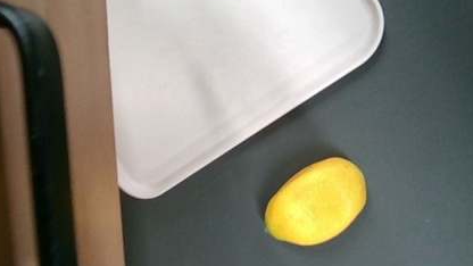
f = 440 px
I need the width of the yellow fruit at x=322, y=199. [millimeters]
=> Around 54mm
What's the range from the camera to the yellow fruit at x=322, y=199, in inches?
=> Around 12.9in
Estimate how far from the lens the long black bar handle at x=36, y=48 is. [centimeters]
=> Around 12.5cm
